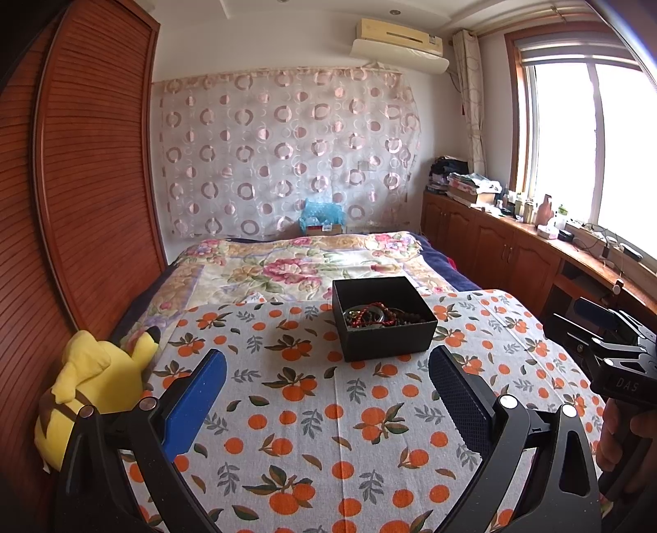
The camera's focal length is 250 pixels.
- Does pixel (348, 494) or the orange-print cloth at pixel (320, 414) sit farther from the camera?
- The orange-print cloth at pixel (320, 414)
- Does the floral quilt at pixel (304, 262) or the black open box at pixel (384, 335) sit farther from the camera?
- The floral quilt
- Does pixel (476, 261) or pixel (437, 167) sit farther from the camera?
- Pixel (437, 167)
